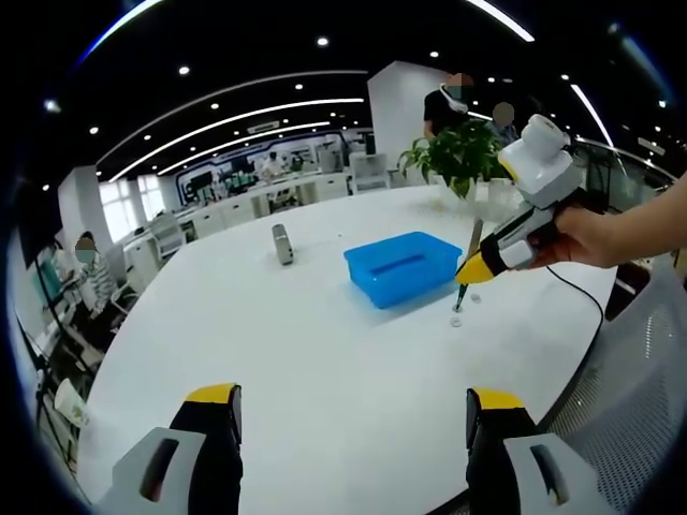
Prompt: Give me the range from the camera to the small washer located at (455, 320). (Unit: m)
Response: ~0.28 meters

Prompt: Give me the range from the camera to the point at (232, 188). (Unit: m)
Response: ~4.47 meters

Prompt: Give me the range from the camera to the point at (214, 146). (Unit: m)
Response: ~4.03 meters

